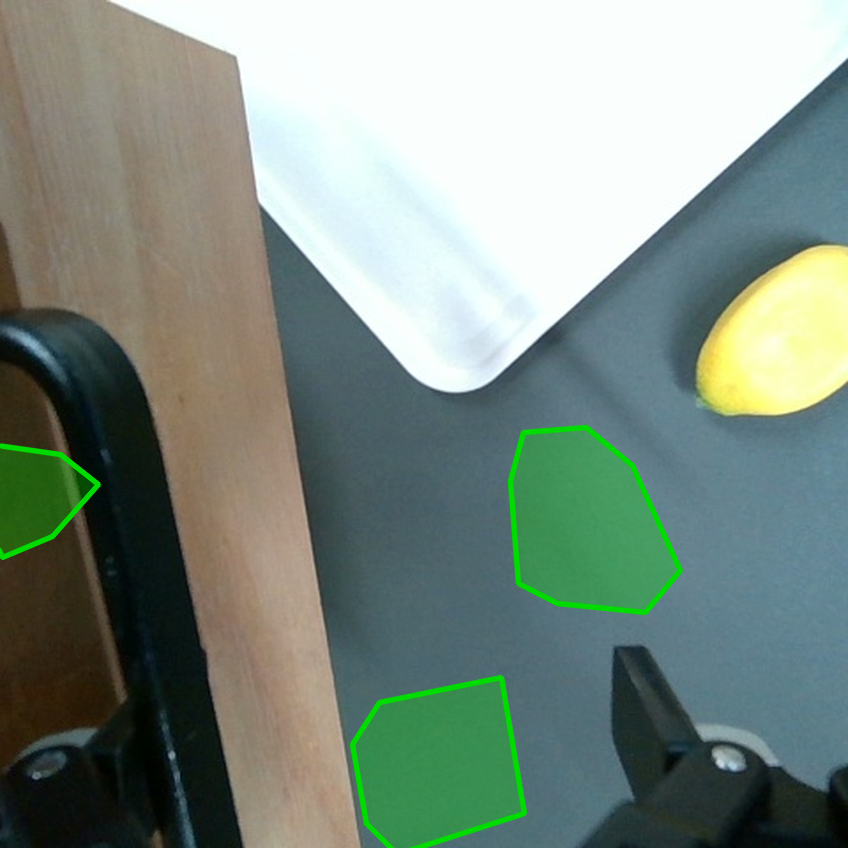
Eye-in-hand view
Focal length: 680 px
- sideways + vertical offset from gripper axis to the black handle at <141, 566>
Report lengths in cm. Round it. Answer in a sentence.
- To face the black handle at <141, 566> head-on, the hand should translate 4 centimetres left and 4 centimetres up.
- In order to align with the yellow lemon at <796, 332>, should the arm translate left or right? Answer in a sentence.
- From the hand's current position, the yellow lemon at <796, 332> is to the right.
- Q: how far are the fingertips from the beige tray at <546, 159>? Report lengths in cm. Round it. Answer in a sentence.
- Measured at the fingertips, my distance to the beige tray at <546, 159> is 25 centimetres.
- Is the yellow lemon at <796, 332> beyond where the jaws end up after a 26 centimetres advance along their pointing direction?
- no
